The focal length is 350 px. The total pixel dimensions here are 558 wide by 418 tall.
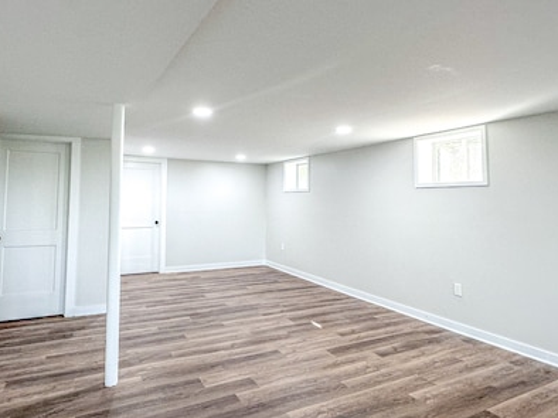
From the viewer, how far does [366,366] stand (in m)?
3.20

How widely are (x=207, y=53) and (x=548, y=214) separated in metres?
3.26

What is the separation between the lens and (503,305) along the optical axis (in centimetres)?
367

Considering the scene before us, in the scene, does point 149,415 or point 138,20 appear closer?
point 138,20

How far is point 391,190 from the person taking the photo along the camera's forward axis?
15.7ft

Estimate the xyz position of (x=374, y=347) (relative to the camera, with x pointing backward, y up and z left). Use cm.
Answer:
(-359, -132, -91)

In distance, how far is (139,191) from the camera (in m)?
6.45

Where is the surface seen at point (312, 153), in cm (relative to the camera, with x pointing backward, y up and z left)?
(-607, 98, -55)

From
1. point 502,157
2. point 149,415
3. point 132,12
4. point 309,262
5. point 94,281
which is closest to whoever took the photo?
point 132,12

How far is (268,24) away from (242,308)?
12.5 feet

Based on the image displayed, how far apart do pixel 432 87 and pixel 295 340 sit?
2.66 m

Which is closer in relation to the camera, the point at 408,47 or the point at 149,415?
the point at 408,47

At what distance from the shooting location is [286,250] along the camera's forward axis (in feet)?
23.0

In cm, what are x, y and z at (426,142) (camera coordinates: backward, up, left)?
(-437, 84, -179)

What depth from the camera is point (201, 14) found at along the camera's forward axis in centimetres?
136

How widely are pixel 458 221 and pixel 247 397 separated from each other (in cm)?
288

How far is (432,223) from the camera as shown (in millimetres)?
4299

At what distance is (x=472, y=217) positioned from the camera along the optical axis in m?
3.90

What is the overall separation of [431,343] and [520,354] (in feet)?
2.46

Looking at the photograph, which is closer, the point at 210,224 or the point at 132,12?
the point at 132,12

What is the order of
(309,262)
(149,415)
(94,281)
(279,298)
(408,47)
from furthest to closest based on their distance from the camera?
(309,262) → (279,298) → (94,281) → (149,415) → (408,47)

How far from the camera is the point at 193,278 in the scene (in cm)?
629

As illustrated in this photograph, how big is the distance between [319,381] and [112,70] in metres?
2.70
